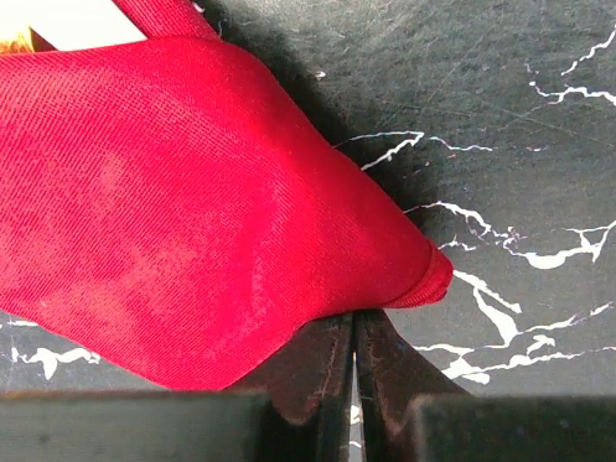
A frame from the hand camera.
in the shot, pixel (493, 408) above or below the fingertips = below
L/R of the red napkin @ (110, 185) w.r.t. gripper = left
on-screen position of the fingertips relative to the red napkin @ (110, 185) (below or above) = below
